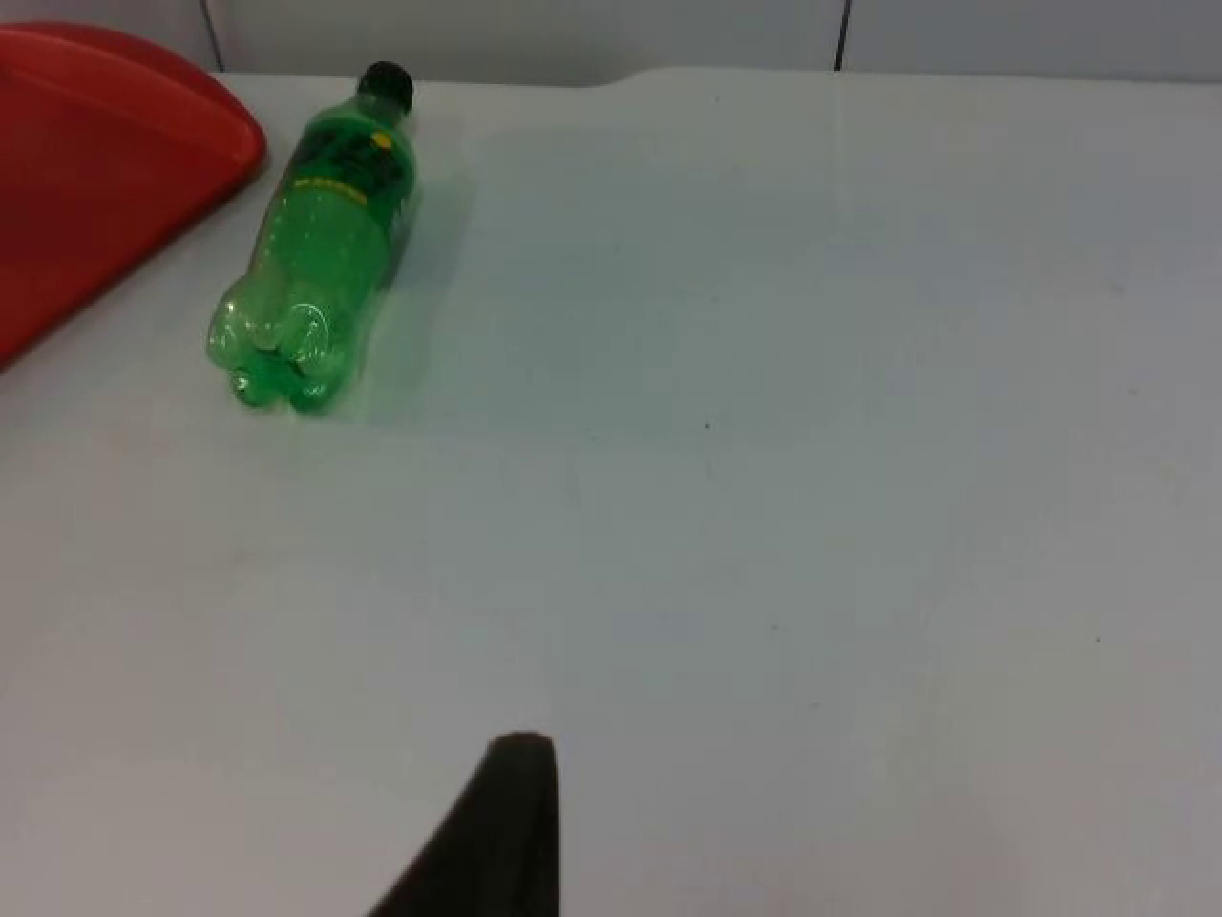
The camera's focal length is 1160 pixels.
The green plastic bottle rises 6.1 cm from the tabletop.
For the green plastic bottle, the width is 6.1 cm.
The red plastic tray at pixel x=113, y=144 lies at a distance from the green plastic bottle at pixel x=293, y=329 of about 25.4 cm.
